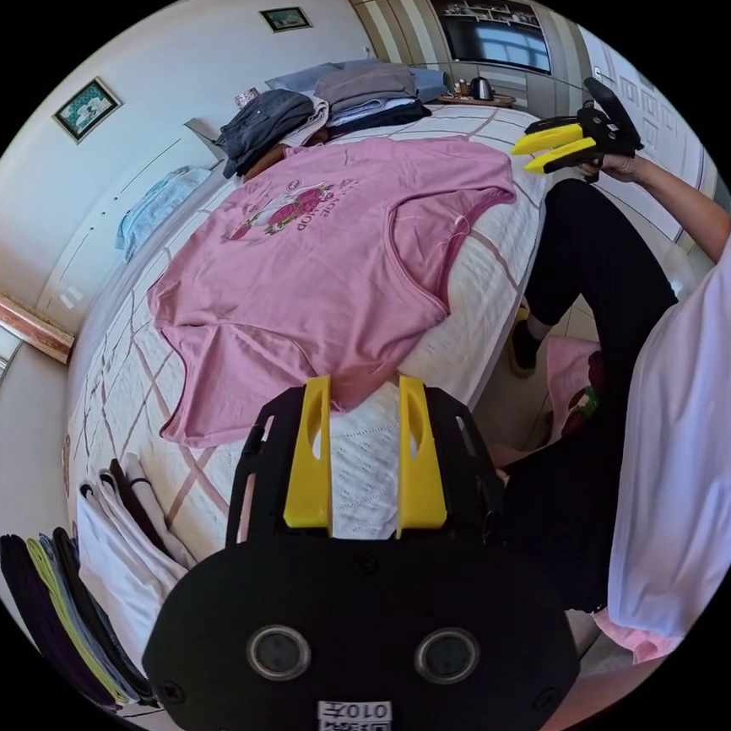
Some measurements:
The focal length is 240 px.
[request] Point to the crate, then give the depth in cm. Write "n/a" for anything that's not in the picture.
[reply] n/a
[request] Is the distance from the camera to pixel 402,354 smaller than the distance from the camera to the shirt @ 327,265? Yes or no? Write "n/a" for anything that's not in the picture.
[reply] yes
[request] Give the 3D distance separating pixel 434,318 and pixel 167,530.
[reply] 37 centimeters
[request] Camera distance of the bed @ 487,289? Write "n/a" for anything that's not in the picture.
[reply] 24 centimeters
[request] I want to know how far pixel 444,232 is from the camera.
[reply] 24 centimeters
